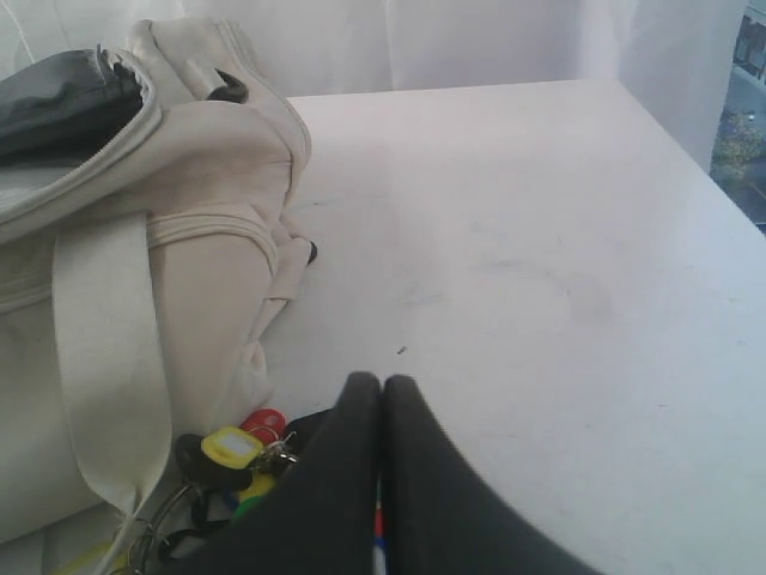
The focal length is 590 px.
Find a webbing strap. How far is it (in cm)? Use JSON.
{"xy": [114, 325], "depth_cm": 24.8}
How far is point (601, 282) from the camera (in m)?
0.396
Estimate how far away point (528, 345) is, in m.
0.355
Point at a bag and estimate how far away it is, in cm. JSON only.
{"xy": [205, 216], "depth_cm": 27.5}
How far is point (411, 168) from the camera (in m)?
0.555
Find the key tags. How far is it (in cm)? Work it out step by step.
Pixel: (233, 447)
Endpoints: (211, 433), (251, 461)
Size in pixels = sqrt((251 - 211)^2 + (461 - 433)^2) = 49 px
Actual size: about 2.2 cm
Depth = focal length * actual size / size in pixels = 590 * 2.2 / 49 = 26.5 cm
